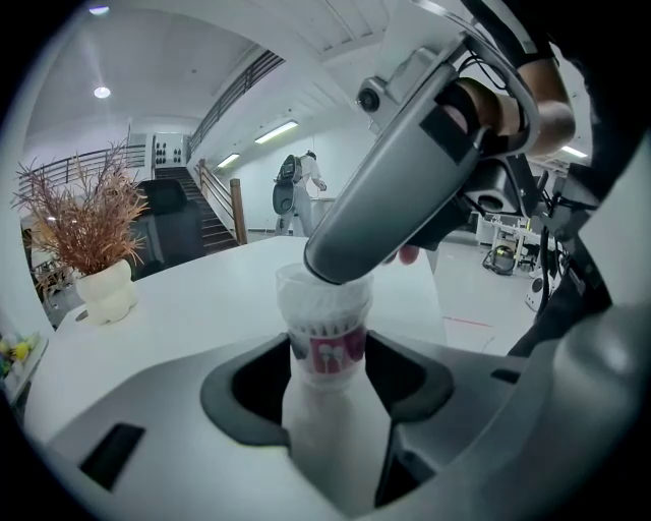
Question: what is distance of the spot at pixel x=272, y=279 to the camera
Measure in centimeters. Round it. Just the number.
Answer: 28

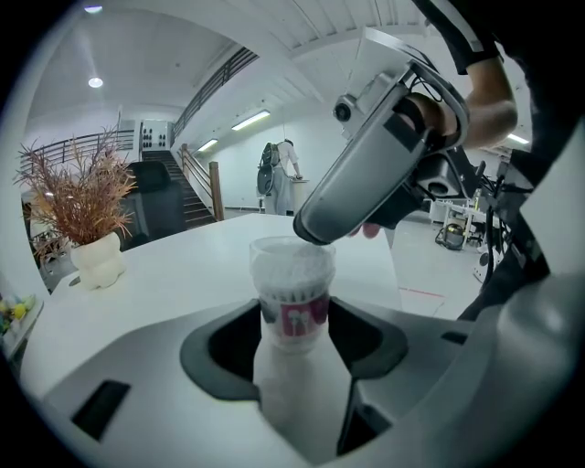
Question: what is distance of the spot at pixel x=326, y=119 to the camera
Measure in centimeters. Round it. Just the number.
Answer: 214

